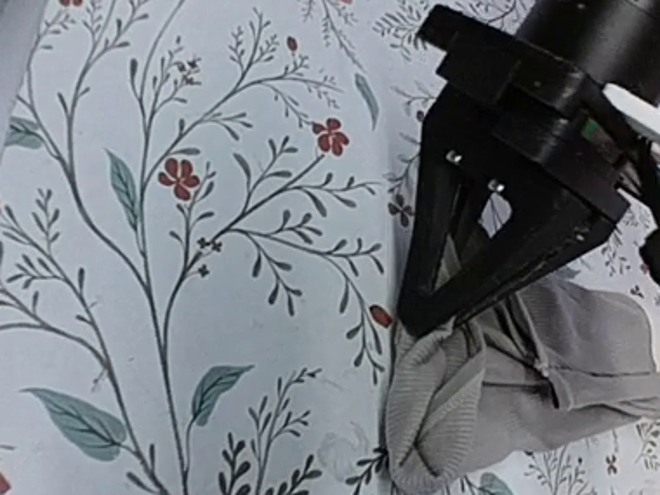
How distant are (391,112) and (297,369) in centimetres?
14.3

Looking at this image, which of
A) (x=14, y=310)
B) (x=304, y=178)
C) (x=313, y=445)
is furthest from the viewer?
(x=304, y=178)

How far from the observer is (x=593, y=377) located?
26.8 cm

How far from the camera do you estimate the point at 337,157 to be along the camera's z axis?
0.844ft

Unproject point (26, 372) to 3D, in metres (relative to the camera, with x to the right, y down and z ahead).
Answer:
(-0.091, 0.036, 0.158)

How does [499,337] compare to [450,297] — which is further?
[499,337]

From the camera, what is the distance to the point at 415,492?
21.5 cm

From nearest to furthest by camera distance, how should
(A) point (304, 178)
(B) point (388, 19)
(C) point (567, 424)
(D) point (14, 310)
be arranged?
(D) point (14, 310), (A) point (304, 178), (C) point (567, 424), (B) point (388, 19)

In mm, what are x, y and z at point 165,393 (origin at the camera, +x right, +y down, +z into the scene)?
(-53, 46, 180)

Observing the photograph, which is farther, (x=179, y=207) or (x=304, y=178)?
(x=304, y=178)

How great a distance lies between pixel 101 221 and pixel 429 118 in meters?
0.118

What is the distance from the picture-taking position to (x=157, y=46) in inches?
8.86

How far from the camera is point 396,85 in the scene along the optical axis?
299 millimetres

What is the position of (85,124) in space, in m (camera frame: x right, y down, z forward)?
(-0.088, -0.044, 0.197)

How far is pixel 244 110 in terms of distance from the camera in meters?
0.238

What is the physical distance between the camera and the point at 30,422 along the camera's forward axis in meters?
0.153

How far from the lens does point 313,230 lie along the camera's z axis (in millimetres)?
236

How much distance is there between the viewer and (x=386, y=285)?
0.809 feet

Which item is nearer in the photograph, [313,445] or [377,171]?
[313,445]

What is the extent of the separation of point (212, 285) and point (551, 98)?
126 mm

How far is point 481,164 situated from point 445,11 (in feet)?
0.171

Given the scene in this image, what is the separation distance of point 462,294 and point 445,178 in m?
0.042

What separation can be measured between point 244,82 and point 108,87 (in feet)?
0.198
